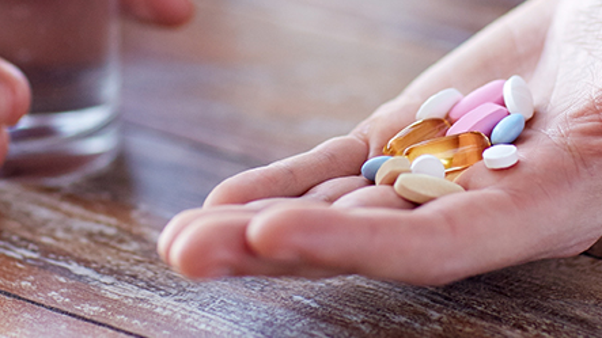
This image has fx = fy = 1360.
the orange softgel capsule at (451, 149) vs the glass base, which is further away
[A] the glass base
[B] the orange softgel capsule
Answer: A
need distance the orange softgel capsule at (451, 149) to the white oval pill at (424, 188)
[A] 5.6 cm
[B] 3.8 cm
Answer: B
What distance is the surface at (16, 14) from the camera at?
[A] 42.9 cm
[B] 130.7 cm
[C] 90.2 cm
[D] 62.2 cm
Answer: A
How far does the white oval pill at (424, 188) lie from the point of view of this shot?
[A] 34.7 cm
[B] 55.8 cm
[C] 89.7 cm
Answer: A
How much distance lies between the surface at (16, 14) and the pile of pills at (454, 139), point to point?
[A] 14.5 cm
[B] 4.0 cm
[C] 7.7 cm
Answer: A
